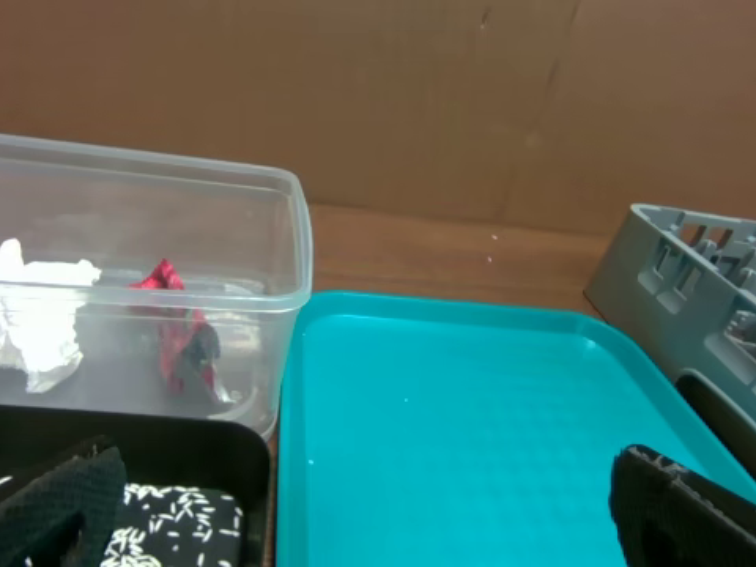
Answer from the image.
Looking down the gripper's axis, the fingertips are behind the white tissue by 13.3 cm.
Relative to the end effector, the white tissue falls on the left.
